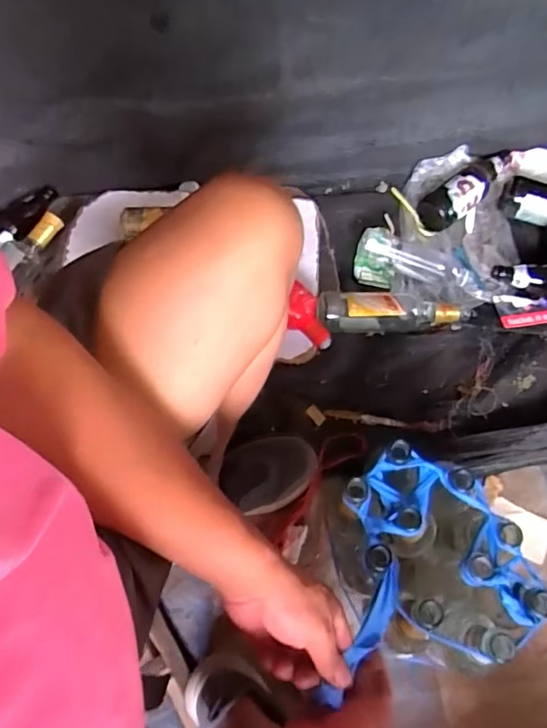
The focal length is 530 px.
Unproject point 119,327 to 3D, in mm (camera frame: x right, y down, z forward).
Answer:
(-115, -28, 394)

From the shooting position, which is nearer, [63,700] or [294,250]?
[63,700]

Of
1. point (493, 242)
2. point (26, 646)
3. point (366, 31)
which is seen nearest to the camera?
point (26, 646)

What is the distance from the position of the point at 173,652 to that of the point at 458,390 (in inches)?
23.09

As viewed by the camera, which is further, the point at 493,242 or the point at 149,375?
the point at 493,242

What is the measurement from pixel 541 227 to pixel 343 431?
21.61 inches

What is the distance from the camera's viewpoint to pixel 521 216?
0.991m

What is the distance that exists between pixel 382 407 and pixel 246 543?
1.642ft

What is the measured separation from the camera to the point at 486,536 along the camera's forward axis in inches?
21.48

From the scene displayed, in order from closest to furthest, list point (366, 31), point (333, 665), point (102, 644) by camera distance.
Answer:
point (102, 644)
point (333, 665)
point (366, 31)

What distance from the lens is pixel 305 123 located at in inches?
36.07

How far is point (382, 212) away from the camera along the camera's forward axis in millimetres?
1000

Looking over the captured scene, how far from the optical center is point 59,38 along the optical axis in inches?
28.98

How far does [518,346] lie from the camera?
91.2cm

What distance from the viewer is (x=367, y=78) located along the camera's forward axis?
840mm

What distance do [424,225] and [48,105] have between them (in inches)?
26.61

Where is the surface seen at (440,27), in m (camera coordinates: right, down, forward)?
(0.248, -0.500, 0.781)

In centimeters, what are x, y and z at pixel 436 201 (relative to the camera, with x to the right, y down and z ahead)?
(30.1, -29.9, 96.8)

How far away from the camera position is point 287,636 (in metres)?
0.440

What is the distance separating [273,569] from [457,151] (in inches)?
34.90

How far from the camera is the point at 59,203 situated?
101.0cm

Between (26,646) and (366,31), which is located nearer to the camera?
(26,646)

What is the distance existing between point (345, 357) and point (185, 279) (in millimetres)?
541
